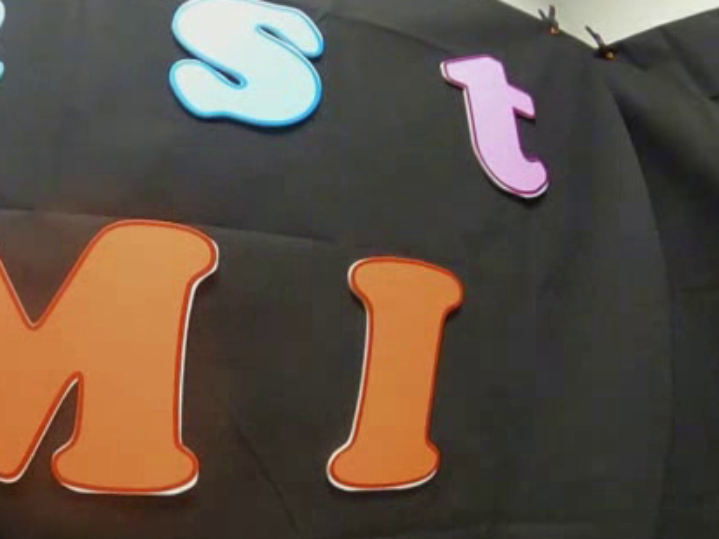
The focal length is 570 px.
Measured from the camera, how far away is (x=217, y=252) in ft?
1.78

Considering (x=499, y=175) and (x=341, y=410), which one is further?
(x=499, y=175)

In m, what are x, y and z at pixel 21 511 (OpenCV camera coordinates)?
(-0.314, 0.259, 0.414)

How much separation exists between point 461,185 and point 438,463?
392 millimetres

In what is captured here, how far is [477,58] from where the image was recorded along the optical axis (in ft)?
2.67

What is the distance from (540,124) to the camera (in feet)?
2.79

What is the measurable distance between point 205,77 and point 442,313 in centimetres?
40.4

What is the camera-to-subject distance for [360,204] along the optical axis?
64.4cm

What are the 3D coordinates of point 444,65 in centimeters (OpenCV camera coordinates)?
(14.8, -33.8, 77.3)

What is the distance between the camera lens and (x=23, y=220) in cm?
46.2

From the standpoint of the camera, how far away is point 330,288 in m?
0.60

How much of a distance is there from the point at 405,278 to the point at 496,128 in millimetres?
328

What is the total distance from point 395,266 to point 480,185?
21.0 centimetres

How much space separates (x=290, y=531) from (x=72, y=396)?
0.29m

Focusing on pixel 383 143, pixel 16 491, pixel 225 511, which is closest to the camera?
pixel 16 491

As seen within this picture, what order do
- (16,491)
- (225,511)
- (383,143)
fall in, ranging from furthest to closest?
1. (383,143)
2. (225,511)
3. (16,491)

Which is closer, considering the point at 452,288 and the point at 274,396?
the point at 274,396

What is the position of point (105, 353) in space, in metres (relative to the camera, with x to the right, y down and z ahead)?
(-0.231, 0.084, 0.470)

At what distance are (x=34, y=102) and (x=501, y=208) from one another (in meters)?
0.59

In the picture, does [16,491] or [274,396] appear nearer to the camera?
[16,491]

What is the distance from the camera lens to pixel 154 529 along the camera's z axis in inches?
18.61

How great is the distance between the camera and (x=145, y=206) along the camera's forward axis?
52.2cm

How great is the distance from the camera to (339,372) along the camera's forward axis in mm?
591
